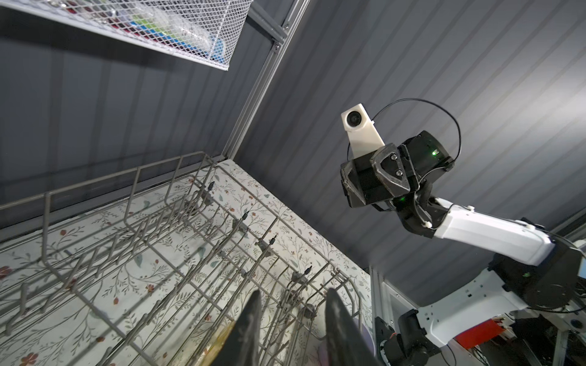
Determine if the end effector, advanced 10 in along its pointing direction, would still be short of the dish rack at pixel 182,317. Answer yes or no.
No
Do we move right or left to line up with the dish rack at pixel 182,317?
Left
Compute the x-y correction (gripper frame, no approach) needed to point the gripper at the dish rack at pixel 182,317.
Left 7.6 in and down 10.6 in
